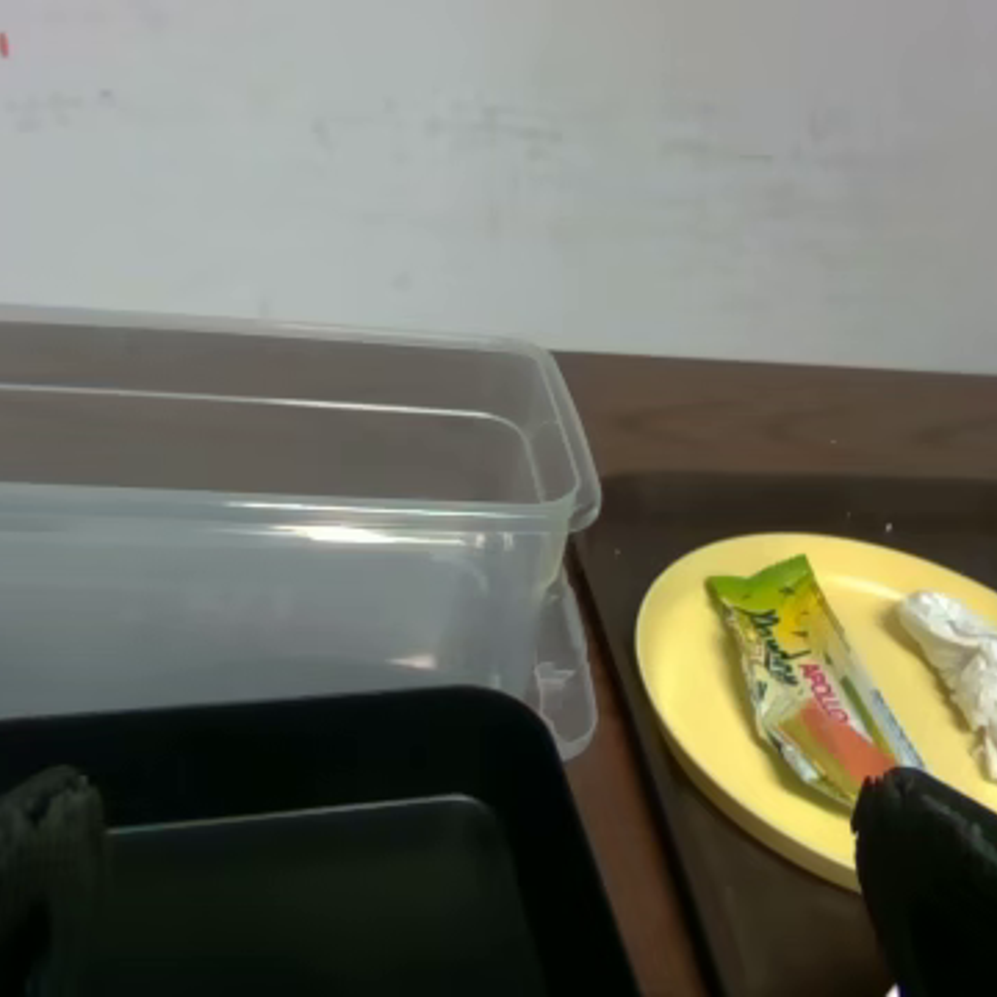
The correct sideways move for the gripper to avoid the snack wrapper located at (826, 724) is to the left.
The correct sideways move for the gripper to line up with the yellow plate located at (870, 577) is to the right.
